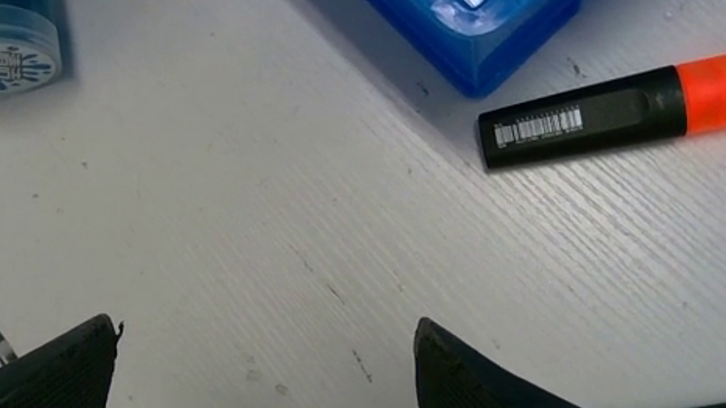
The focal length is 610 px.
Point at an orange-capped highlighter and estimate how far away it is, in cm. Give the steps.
Location: (715, 94)
Opposite edges: (626, 78), (639, 142)
Apparent span = sqrt((639 - 626)**2 + (142 - 78)**2) = 65 px
Actual span ~ 2.5 cm
Distance = focal length * actual span / apparent span = 610 * 2.5 / 65 = 23.5 cm
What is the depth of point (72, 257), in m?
0.323
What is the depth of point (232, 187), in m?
0.295
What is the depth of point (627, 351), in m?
0.240
